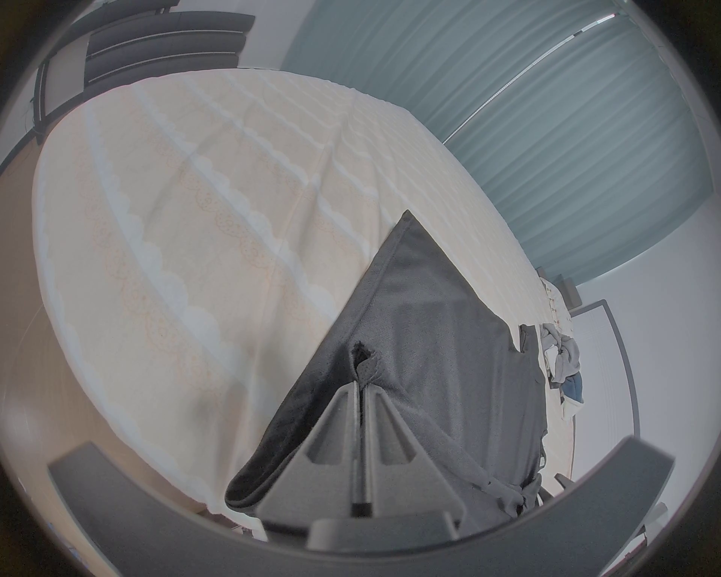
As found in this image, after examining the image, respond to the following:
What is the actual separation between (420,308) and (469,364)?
10.1 cm

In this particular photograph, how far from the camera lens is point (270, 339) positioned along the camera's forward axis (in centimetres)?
11.0

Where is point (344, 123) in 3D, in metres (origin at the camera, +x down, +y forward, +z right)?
(-0.308, 0.295, -0.025)

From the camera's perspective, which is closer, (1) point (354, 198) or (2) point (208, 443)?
(2) point (208, 443)

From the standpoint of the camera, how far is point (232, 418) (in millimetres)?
81

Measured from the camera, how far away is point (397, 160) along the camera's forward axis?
0.341m

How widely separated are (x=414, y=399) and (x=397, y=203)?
9.52 inches

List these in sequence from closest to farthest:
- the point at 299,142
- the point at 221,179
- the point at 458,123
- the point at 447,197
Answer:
the point at 221,179
the point at 299,142
the point at 447,197
the point at 458,123

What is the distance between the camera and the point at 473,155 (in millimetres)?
1100

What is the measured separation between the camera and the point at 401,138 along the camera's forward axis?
44.7 cm

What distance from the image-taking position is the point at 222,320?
0.324 feet

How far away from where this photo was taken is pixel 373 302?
0.526 feet

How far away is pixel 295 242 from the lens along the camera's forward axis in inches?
5.70

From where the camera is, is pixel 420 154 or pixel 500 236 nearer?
pixel 420 154

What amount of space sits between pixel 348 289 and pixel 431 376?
0.358ft

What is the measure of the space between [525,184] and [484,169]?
1.087ft

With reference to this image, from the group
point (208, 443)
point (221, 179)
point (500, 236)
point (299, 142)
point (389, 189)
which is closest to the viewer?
point (208, 443)

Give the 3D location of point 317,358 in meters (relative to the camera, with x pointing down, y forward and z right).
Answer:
(0.045, 0.120, -0.026)

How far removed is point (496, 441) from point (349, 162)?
42.6 centimetres

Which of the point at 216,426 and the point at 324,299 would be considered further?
the point at 324,299

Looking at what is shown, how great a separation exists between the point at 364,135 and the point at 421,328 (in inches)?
14.25

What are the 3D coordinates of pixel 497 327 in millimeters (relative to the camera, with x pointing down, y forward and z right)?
(62, 270, 224)

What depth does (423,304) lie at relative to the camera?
7.50 inches
